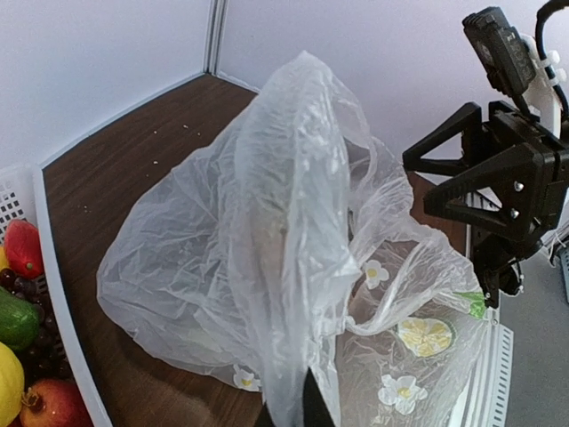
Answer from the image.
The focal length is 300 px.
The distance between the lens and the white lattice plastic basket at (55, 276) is 19.9cm.
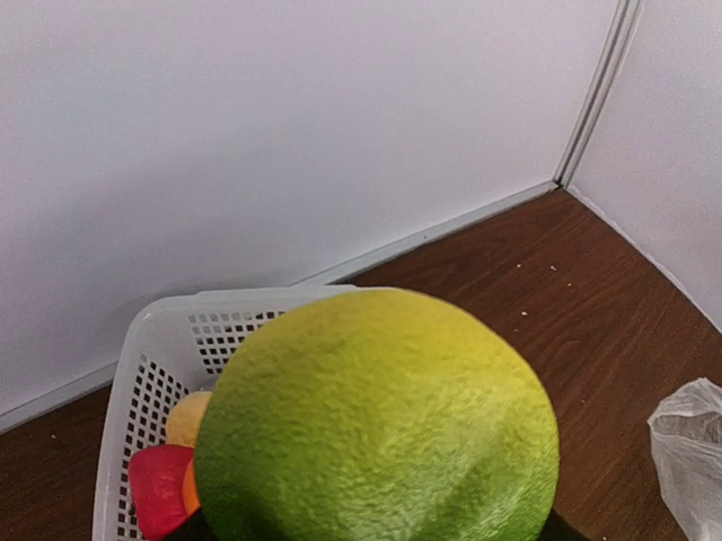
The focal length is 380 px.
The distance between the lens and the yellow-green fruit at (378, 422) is 5.1cm.
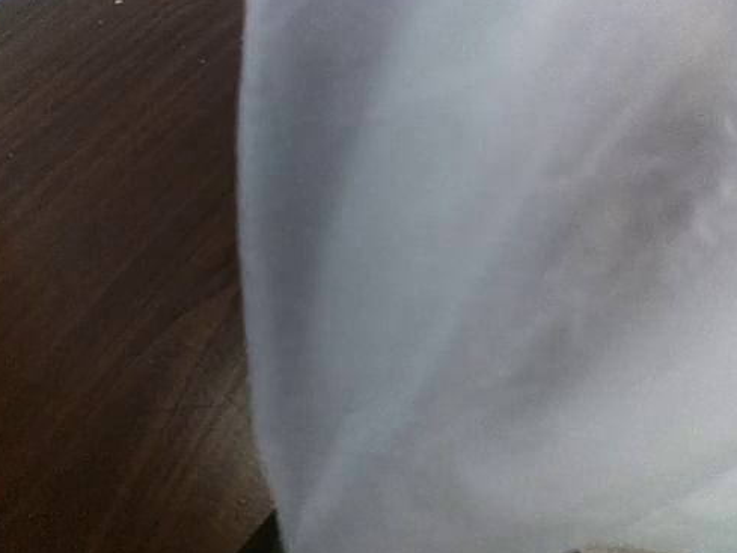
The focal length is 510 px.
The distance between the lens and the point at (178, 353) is 22.6cm.
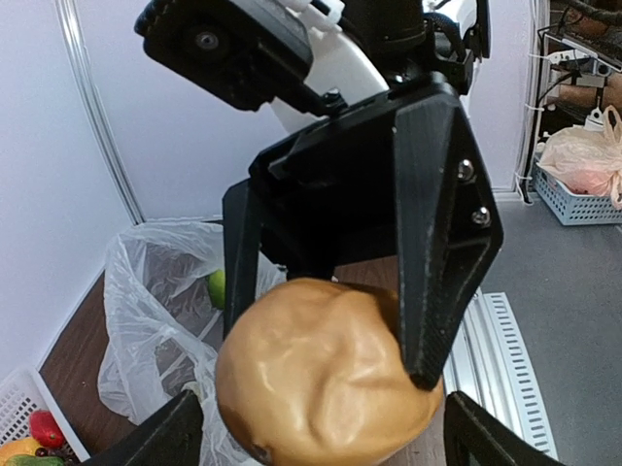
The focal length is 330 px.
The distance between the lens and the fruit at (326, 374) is 6.4cm.
